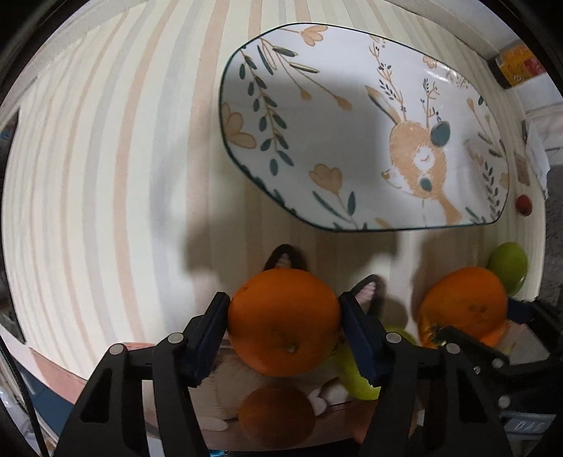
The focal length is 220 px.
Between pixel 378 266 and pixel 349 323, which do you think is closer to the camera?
pixel 349 323

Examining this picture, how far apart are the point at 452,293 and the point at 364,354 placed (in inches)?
3.34

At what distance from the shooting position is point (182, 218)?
128 mm

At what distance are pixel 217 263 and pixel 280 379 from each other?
0.10m

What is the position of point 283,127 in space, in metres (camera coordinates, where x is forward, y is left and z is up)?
(0.120, 0.000, 0.068)

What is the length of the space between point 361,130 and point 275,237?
0.09m

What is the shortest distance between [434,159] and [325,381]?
0.20 metres

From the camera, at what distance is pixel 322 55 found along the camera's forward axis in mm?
116

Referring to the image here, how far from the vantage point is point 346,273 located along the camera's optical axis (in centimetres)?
14.1

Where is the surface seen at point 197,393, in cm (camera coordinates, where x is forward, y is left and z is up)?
(13.8, 7.2, -13.0)

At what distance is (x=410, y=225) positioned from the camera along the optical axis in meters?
0.11

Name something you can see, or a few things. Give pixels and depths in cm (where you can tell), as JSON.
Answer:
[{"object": "striped tablecloth", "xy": [88, 175]}, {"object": "deer-patterned plate", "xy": [334, 105], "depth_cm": 12.4}]

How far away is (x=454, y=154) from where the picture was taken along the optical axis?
0.442ft

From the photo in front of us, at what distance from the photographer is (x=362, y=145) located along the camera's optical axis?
0.13 metres

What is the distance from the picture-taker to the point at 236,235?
132 millimetres

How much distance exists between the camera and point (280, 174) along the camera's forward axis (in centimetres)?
11.4
